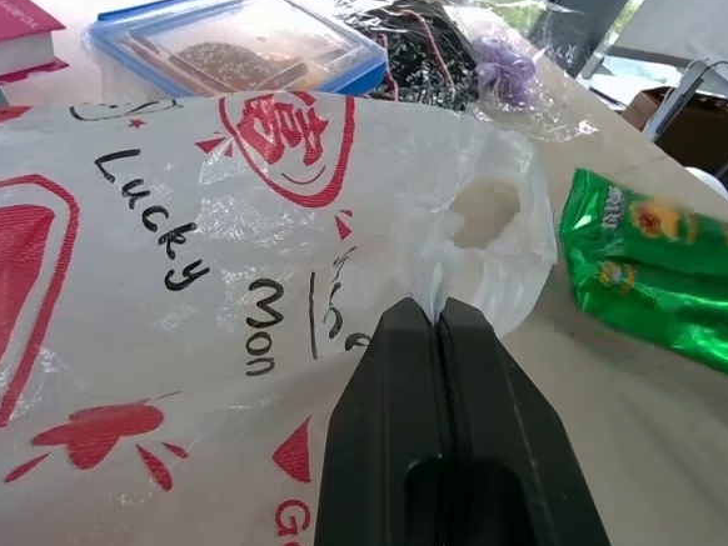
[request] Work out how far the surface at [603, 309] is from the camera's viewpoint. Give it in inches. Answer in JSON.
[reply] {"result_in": 13.5}
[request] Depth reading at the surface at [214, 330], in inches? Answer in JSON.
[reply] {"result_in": 4.5}
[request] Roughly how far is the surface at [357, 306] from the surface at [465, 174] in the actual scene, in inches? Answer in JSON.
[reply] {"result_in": 1.9}
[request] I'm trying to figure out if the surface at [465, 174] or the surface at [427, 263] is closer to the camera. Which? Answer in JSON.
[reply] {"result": "surface at [427, 263]"}
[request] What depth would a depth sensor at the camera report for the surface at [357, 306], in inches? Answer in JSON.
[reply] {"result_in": 4.4}
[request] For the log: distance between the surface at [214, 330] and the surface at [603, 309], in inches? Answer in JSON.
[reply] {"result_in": 12.0}
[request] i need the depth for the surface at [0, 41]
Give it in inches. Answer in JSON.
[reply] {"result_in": 11.5}
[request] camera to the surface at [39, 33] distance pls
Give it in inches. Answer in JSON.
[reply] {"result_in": 12.1}
